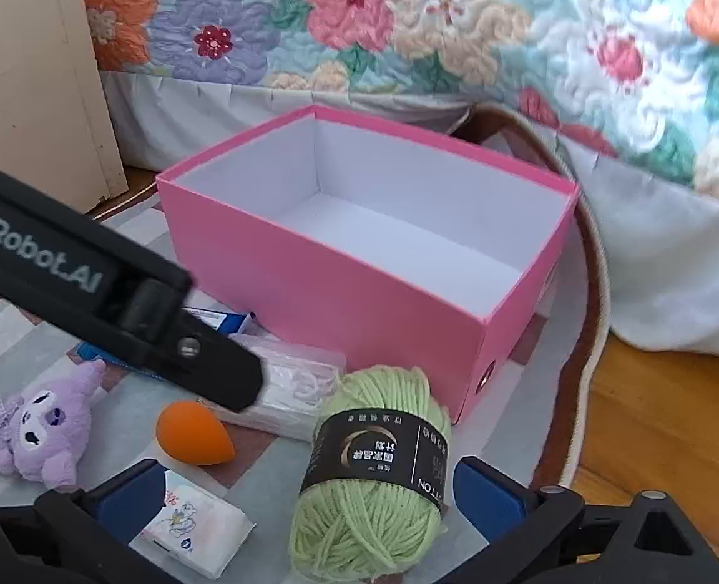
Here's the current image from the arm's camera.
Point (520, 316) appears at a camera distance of 30.8 centimeters.
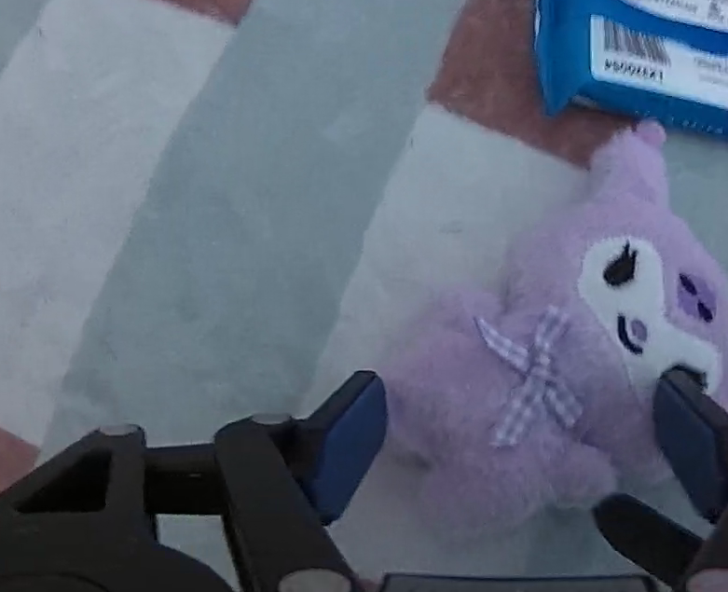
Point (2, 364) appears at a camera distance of 17.4 centimeters.
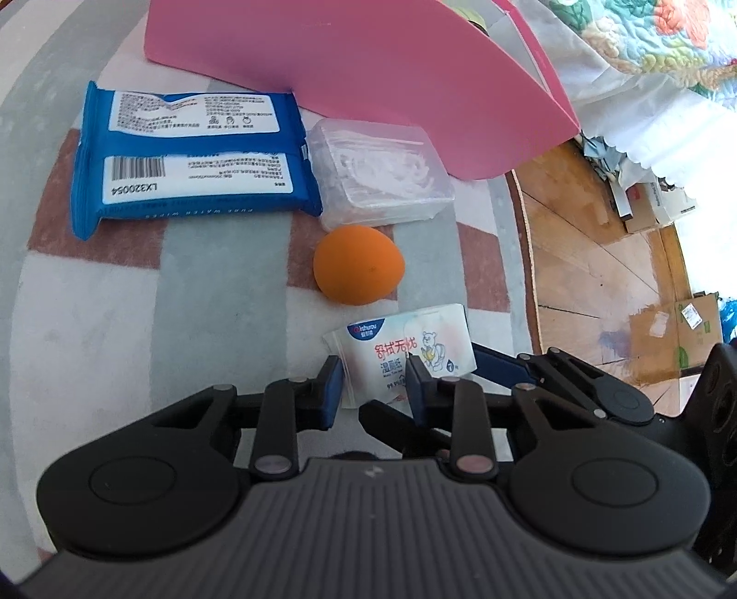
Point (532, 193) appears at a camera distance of 37.1 centimeters.
